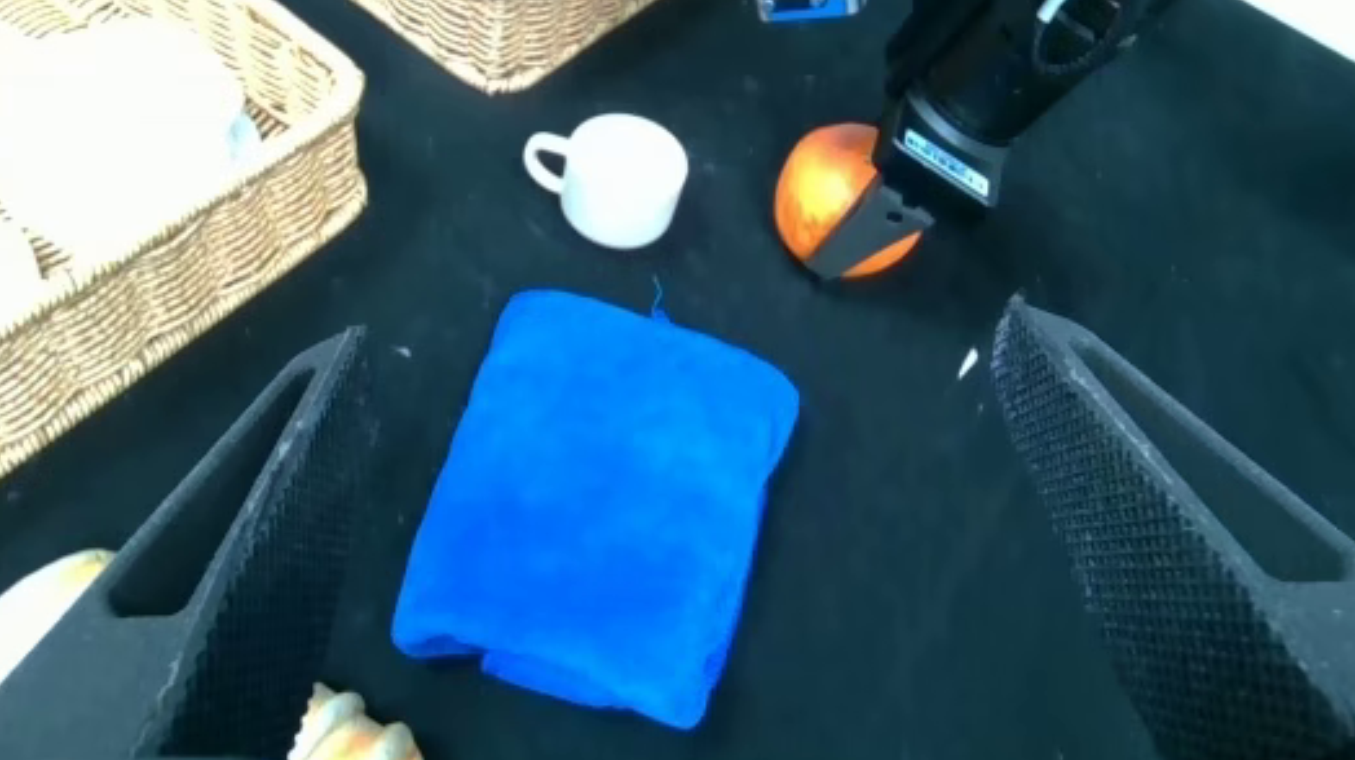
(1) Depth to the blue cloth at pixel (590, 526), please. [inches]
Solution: 11
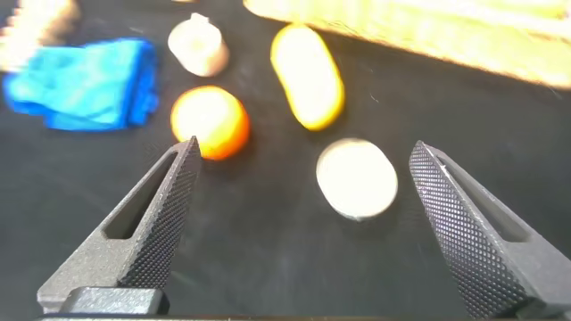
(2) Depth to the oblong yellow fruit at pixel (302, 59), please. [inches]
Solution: 12
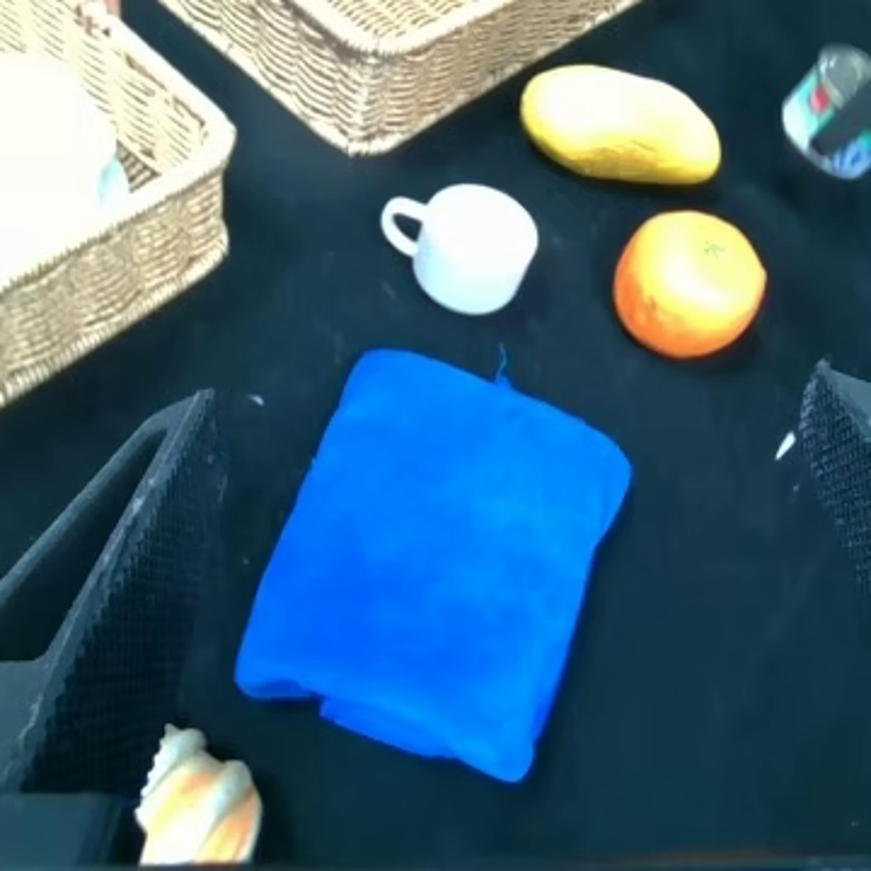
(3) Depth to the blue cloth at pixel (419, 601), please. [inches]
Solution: 11
